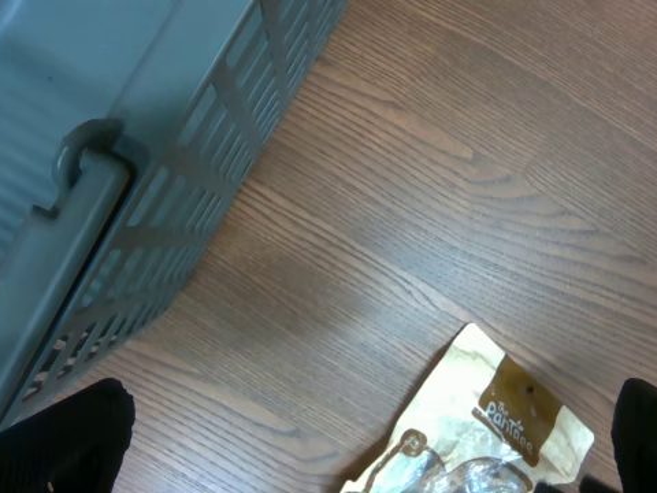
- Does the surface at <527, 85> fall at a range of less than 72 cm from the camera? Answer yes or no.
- Yes
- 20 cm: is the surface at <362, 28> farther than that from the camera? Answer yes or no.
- Yes
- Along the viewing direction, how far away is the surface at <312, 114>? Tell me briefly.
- Looking through the camera, the surface at <312, 114> is about 38.6 cm away.
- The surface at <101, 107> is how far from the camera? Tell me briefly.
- From the lens, the surface at <101, 107> is about 36.3 cm away.
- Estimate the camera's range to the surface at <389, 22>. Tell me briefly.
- The surface at <389, 22> is at a depth of 38.8 cm.
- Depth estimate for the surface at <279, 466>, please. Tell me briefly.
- The surface at <279, 466> has a depth from the camera of 38.1 cm.
